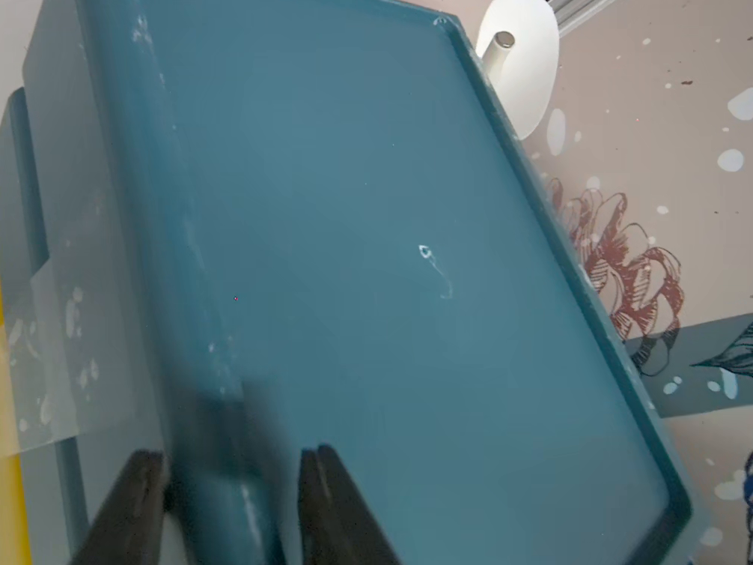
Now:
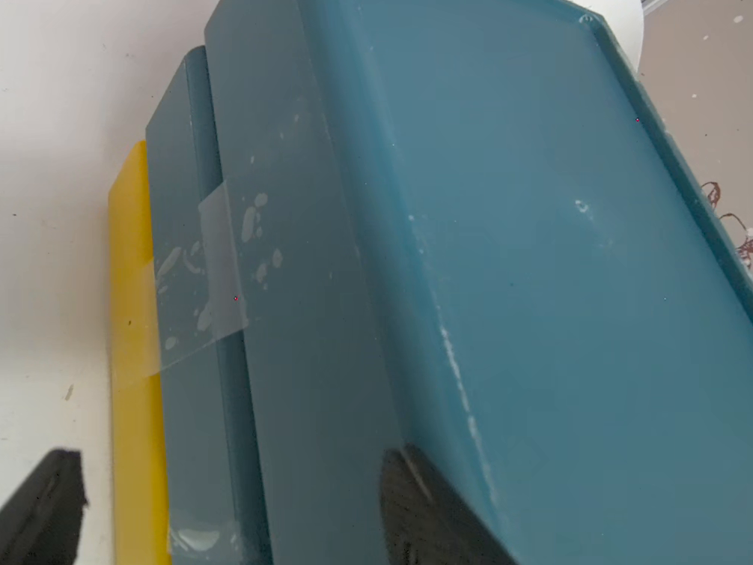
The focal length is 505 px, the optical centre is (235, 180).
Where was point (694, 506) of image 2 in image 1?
[529, 539]
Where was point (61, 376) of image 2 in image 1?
out of view
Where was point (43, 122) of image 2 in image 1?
out of view
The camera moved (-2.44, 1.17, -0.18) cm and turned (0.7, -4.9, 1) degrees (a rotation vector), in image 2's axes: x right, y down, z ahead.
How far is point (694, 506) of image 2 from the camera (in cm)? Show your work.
Same point in image 1: (529, 539)
Lens distortion: small, but non-square pixels can throw off triangulation
Depth by eye: about 12.3 cm
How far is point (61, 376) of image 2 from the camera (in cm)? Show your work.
Same point in image 1: out of view, so can't triangulate
Depth by eye: about 27.7 cm
